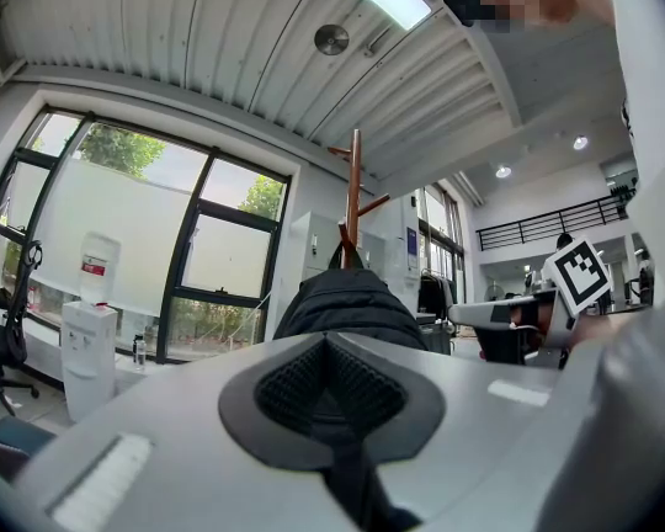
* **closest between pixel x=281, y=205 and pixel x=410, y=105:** Pixel x=410, y=105
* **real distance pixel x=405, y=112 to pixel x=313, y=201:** 4.6 feet
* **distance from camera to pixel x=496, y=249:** 18.2 feet
